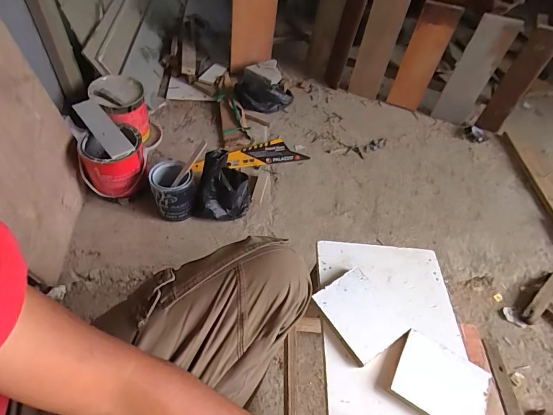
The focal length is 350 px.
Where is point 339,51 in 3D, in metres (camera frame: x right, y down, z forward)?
(0.241, -0.601, 1.359)

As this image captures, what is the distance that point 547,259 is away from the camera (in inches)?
38.08

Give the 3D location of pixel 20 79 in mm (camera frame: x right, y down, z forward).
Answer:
(-538, -269, 696)

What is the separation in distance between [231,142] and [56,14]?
58.5 centimetres

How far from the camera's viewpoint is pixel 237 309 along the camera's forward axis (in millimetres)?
397

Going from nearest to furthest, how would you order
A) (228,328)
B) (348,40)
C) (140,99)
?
(228,328) → (140,99) → (348,40)

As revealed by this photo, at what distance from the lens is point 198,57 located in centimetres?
143.4

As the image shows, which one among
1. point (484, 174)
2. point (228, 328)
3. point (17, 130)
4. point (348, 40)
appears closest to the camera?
point (228, 328)

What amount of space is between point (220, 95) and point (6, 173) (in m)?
0.762

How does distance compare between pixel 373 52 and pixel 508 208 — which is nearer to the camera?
pixel 508 208

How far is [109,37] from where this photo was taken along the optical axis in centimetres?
110.2

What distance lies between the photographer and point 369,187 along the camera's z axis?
1069mm

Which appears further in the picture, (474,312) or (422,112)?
(422,112)

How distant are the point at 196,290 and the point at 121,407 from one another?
0.136 m

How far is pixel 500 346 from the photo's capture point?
0.843m

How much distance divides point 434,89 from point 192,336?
1.267 m

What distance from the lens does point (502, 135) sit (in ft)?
4.206

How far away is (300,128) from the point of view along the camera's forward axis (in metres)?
1.212

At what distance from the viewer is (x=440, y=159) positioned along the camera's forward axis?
1.176 metres

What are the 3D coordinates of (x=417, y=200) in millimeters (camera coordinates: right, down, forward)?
(415, -21, 1055)

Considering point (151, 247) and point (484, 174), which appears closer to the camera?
point (151, 247)

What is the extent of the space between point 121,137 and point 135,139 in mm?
39

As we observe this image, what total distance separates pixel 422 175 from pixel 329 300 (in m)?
0.727
